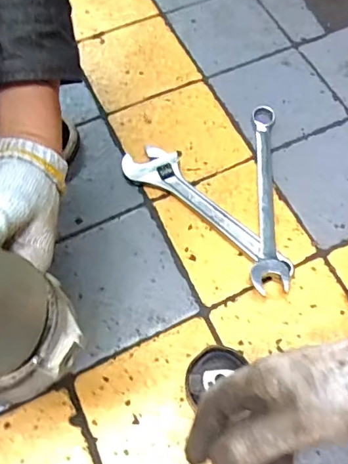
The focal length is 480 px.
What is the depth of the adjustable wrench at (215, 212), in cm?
57.7
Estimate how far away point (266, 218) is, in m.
0.577
